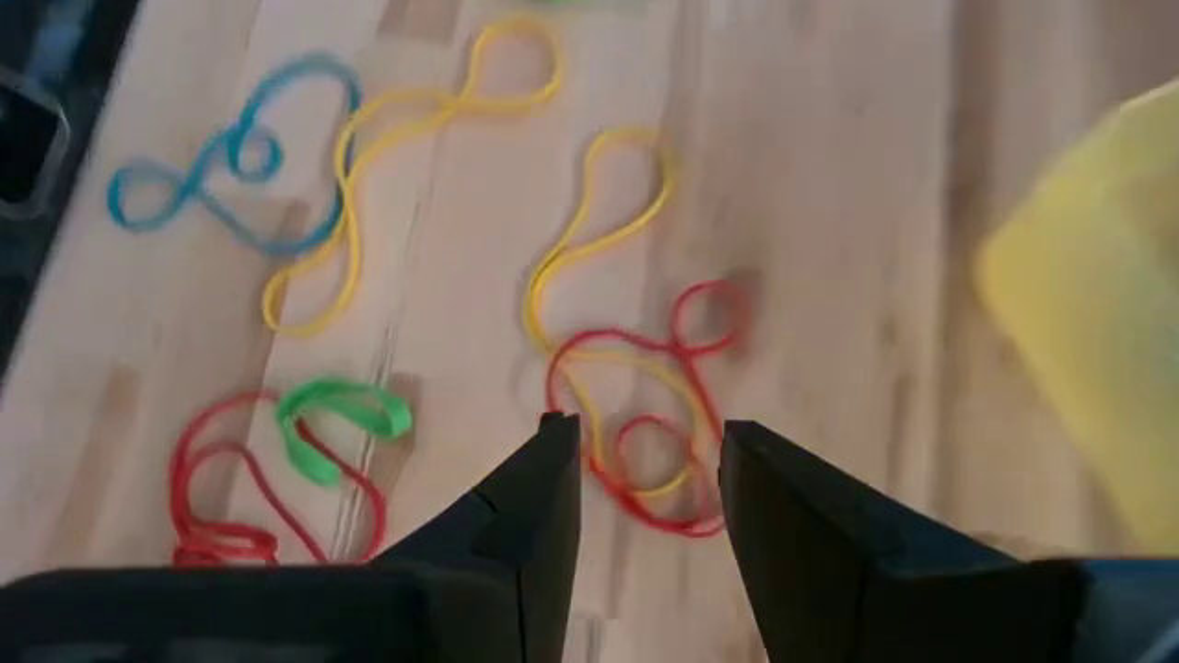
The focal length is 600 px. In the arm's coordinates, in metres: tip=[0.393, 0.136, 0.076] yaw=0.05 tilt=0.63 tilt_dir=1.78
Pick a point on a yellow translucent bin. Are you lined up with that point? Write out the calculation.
Yellow translucent bin: at (1078, 264)
Going straight down, the gripper lands at: (663, 460)
Error right in the image ≈ 0.136 m
Error up in the image ≈ 0.062 m
Image right, in the arm's axes = (cos(yaw), sin(yaw)) = (cos(0.05), sin(0.05)) = (0.999, 0.050)
Image up, in the arm's axes = (-sin(yaw), cos(yaw)) = (-0.050, 0.999)
Move = error right × image right + error up × image up = 0.136 × (0.999, 0.050) + 0.062 × (-0.050, 0.999) = (0.133, 0.069) m
Goal = tip + move = (0.393, 0.136) + (0.133, 0.069) = (0.526, 0.205) m
Length of the move = √(0.133² + 0.069²) = 0.150 m
Lined up (within 0.02 m)? 0.150 ≥ 0.02, so no
